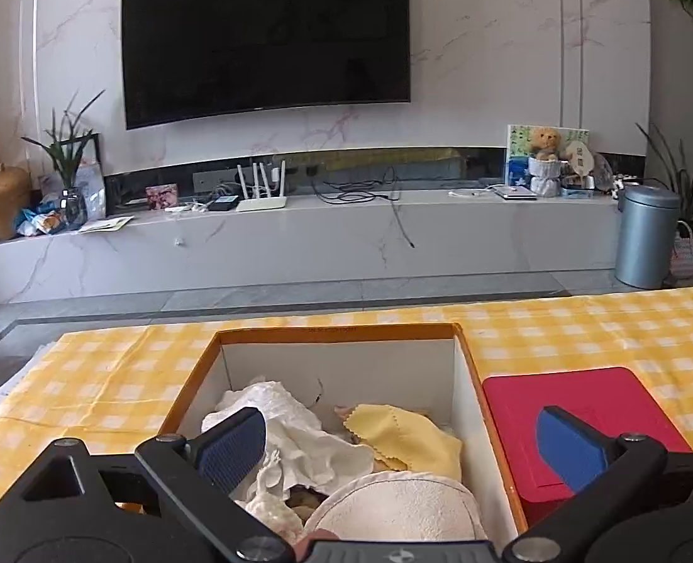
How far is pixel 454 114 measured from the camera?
5.839 feet

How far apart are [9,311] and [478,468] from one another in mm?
2193

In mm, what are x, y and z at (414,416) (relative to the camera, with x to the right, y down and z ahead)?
(50, 102, 344)

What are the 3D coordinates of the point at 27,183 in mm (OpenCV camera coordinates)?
(-1511, -468, 1811)

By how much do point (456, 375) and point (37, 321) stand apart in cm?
186.3

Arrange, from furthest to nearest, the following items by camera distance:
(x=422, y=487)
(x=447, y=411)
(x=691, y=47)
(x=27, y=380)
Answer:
(x=691, y=47) → (x=27, y=380) → (x=447, y=411) → (x=422, y=487)

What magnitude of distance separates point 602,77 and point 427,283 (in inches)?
47.27

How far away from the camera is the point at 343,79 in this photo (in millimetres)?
1645

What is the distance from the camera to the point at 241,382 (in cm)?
40.3

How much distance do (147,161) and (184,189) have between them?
211mm

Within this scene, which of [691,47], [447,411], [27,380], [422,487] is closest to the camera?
[422,487]

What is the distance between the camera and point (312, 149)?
184.2 cm

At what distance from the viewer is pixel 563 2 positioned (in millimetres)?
1572

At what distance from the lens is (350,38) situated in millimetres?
1581

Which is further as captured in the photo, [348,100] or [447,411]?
[348,100]

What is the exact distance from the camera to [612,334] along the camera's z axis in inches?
21.32

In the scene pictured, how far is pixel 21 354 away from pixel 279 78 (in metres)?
1.39

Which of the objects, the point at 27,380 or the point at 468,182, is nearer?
the point at 27,380

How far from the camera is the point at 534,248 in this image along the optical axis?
5.649 ft

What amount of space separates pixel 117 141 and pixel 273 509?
78.68 inches

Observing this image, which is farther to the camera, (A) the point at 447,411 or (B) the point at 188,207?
(B) the point at 188,207

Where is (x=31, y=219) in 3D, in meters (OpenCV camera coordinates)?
(-1.411, -0.286, 1.745)

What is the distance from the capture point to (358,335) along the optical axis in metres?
0.38
